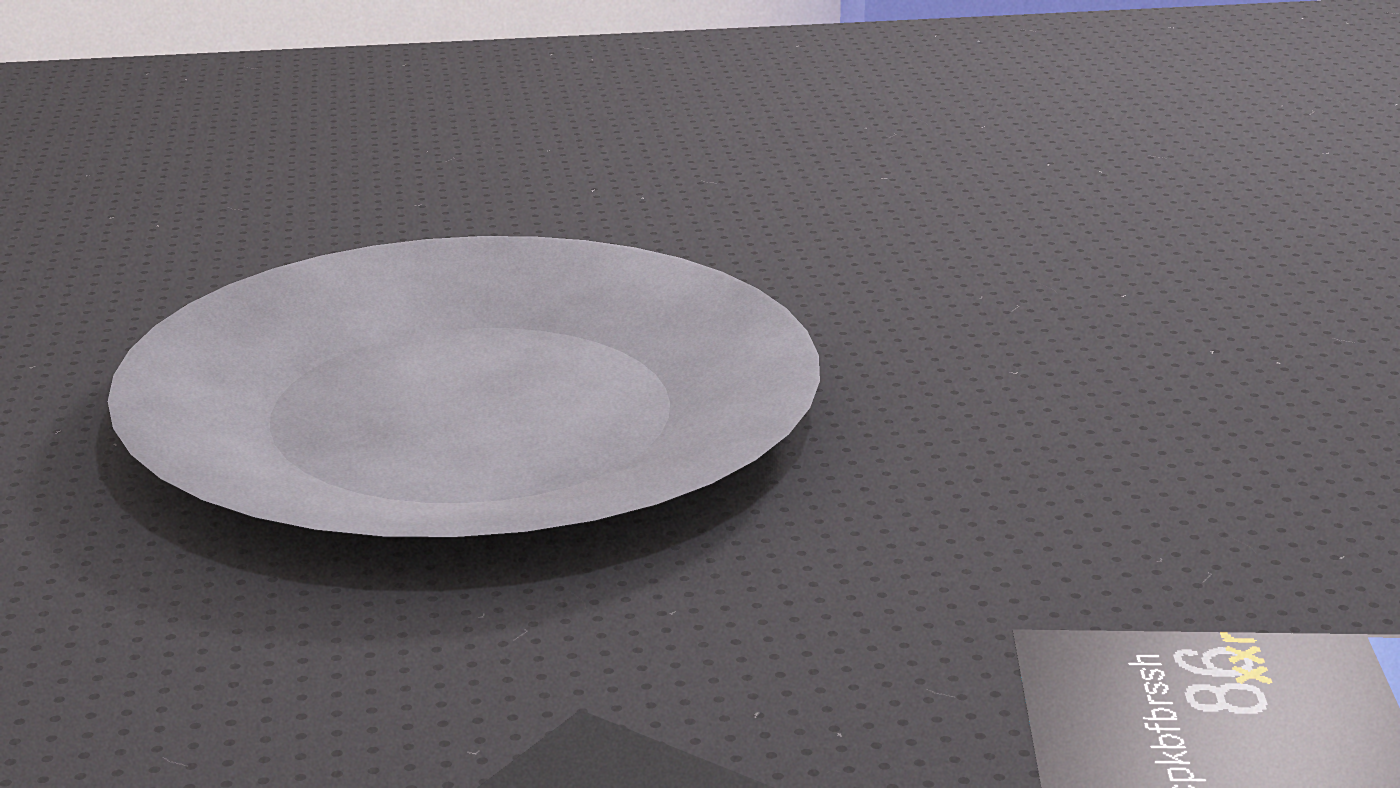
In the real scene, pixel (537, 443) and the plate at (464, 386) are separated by 47 millimetres, point to point.
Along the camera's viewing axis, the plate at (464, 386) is 688 millimetres out.
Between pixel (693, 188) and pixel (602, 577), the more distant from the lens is pixel (693, 188).
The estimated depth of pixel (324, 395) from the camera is 683 millimetres.
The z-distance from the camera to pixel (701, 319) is 713 millimetres.
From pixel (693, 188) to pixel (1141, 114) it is 211 millimetres.
